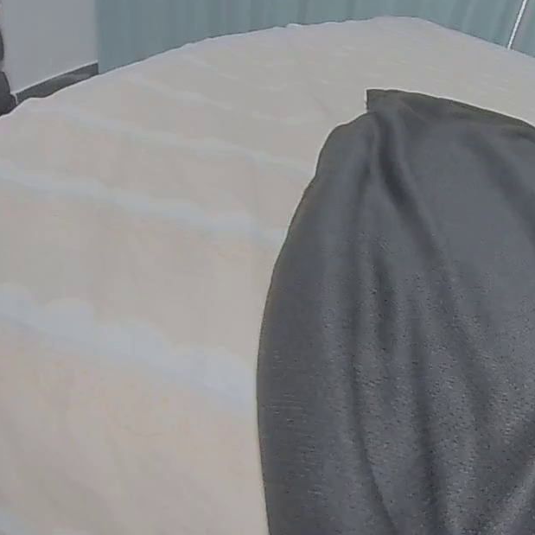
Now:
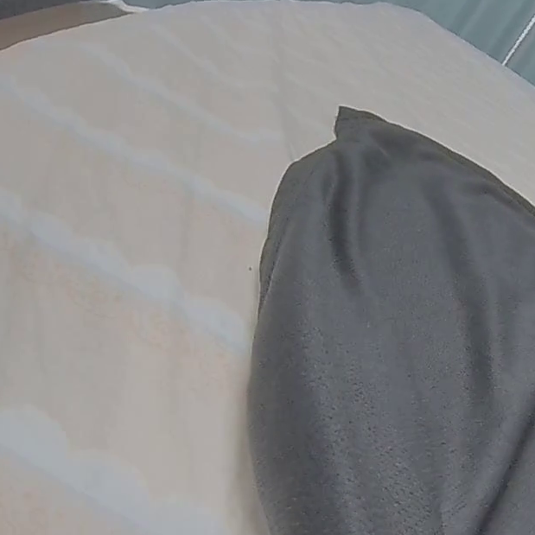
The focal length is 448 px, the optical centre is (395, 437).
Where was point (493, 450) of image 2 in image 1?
out of view
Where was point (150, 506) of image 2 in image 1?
[255, 385]
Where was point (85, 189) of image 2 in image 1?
[154, 169]
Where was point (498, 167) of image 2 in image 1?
[528, 122]
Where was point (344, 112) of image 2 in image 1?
[372, 93]
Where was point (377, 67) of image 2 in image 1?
[392, 62]
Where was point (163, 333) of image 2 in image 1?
[248, 255]
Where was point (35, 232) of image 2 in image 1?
[116, 201]
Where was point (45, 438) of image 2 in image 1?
[146, 340]
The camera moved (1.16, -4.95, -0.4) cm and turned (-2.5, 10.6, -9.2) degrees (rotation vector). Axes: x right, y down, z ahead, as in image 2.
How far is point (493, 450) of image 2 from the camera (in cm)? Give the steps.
In image 1: out of view, so can't triangulate
Estimated depth ≈ 19.6 cm
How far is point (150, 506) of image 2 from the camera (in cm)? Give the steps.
In image 1: (255, 385)
Lens distortion: too large to triangulate
Estimated depth ≈ 12.2 cm
